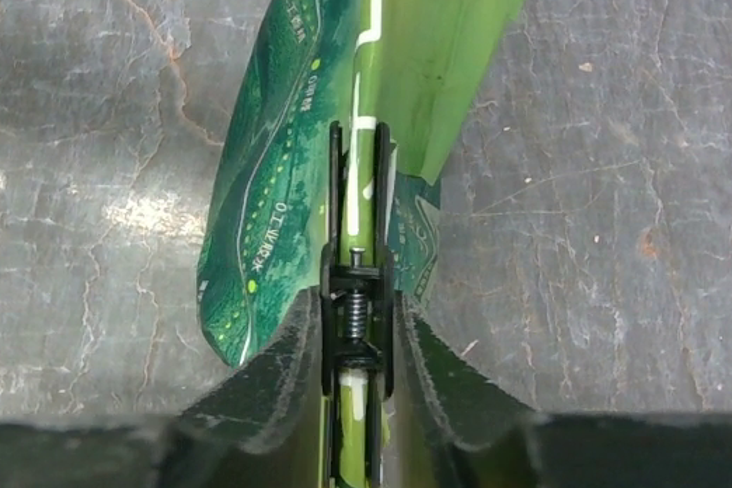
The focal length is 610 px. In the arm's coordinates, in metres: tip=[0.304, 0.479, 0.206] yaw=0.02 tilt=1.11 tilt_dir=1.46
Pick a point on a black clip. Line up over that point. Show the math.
Black clip: at (356, 289)
Where the gripper would land: (360, 307)
Gap right in the image ≈ -0.003 m
Gap up in the image ≈ 0.003 m
Image right, in the arm's axes = (cos(yaw), sin(yaw)) = (cos(0.02), sin(0.02)) = (1.000, 0.020)
Image up, in the arm's axes = (-sin(yaw), cos(yaw)) = (-0.020, 1.000)
Move = gap right · image right + gap up · image up = -0.003 · (1.000, 0.020) + 0.003 · (-0.020, 1.000) = (-0.003, 0.003) m
Goal = tip + move = (0.304, 0.479) + (-0.003, 0.003) = (0.301, 0.482) m
Length of the move = √((-0.003)² + 0.003²) = 0.004 m
Lined up already (within 0.02 m)? 0.004 < 0.02, so yes
